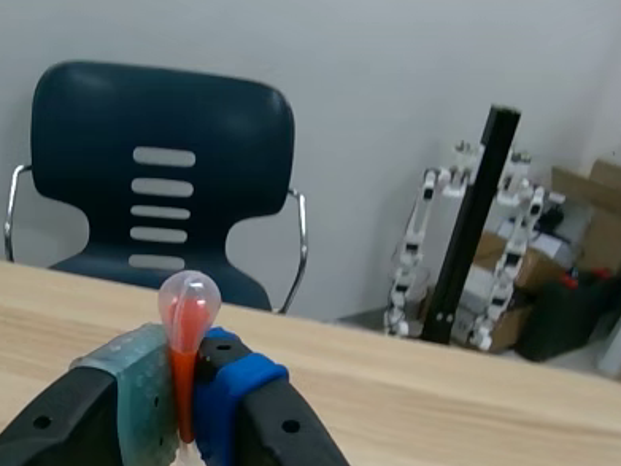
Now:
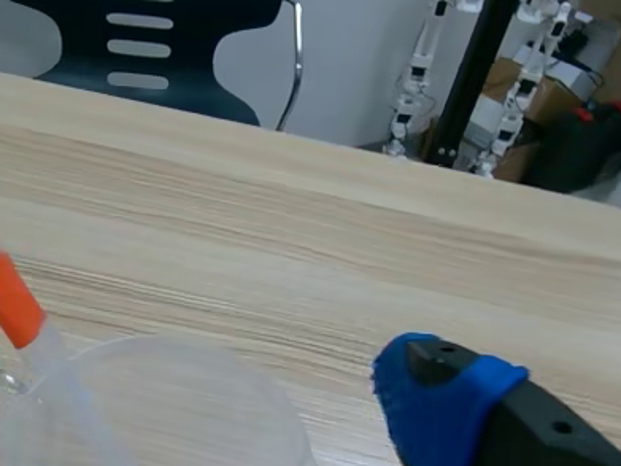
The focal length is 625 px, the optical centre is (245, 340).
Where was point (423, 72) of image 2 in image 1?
[416, 247]
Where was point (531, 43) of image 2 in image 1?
[512, 219]
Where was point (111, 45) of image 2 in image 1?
[134, 232]
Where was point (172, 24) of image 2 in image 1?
[189, 214]
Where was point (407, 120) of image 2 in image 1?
[405, 289]
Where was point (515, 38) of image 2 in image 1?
[497, 216]
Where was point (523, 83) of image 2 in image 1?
[509, 256]
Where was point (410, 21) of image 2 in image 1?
[401, 202]
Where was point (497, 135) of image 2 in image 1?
[491, 302]
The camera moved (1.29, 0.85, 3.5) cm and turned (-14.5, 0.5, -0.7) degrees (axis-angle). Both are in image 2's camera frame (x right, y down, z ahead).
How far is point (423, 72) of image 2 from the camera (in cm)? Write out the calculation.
Match in image 1: (416, 247)
Lens distortion: small
Corrected for the turn = (416, 247) rotated by (14.5, -0.5, 0.7) degrees = (425, 78)
Shift in y = 78 − 72 = 6 px, too small to triangulate
Depth by eye ≈ 160.4 cm
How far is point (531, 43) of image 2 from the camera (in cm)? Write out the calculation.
Match in image 1: (512, 219)
Lens distortion: small
Corrected for the turn = (512, 219) rotated by (14.5, -0.5, 0.7) degrees = (531, 47)
Shift in y = 47 − 43 = 4 px, too small to triangulate
Depth by eye ≈ 160.5 cm
